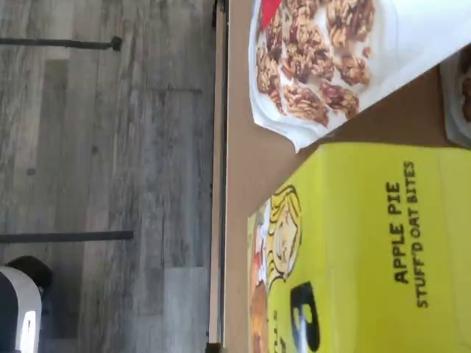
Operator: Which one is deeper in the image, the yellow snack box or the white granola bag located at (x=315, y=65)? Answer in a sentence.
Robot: I'd go with the white granola bag.
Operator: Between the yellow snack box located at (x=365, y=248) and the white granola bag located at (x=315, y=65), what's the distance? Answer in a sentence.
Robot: The distance is about 11 cm.
